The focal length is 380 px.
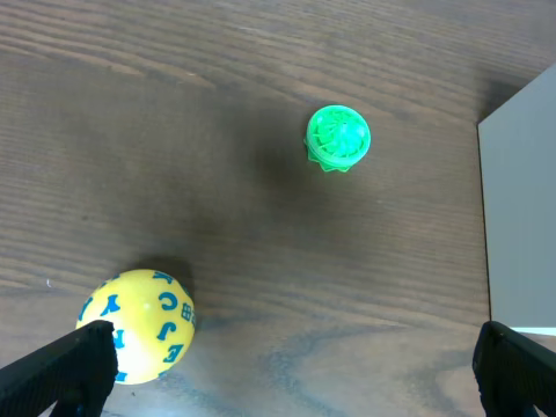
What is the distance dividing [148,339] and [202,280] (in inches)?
2.98

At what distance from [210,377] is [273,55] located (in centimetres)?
27.0

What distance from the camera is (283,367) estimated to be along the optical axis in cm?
26.4

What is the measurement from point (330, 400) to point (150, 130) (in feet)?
0.802

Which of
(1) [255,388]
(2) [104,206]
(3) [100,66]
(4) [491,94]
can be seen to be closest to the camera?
(1) [255,388]

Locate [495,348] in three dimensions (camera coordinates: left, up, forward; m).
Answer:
(-0.053, -0.034, 0.090)

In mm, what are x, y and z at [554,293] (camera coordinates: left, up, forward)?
(-183, -56, 241)

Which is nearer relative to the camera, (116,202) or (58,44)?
(116,202)

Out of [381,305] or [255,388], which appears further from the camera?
[381,305]

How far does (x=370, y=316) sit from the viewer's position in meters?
0.282

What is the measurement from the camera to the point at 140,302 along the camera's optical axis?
206 millimetres

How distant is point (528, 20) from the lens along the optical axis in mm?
400

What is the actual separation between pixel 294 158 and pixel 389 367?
177mm

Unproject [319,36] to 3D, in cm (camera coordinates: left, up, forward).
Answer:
(-3.9, 16.2, 35.3)

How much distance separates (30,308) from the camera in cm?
25.4

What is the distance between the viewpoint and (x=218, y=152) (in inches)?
12.01

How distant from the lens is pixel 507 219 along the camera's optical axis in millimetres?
291

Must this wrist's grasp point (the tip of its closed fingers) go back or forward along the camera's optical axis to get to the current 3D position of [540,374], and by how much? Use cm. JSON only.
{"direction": "back", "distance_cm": 2.3}

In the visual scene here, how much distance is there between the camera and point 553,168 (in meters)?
0.251

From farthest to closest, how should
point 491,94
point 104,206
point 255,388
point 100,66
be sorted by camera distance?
point 491,94
point 100,66
point 104,206
point 255,388

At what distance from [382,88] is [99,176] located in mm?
255

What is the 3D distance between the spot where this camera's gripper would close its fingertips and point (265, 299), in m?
0.184

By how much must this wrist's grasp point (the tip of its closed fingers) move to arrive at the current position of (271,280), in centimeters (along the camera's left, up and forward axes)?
(0.7, -2.0, 18.5)

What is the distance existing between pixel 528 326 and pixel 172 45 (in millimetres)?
359

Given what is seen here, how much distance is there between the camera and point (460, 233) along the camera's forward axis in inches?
12.30

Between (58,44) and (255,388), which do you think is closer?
(255,388)

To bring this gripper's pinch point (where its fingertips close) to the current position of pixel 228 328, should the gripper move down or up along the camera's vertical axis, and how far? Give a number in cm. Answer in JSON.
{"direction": "down", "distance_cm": 5.1}
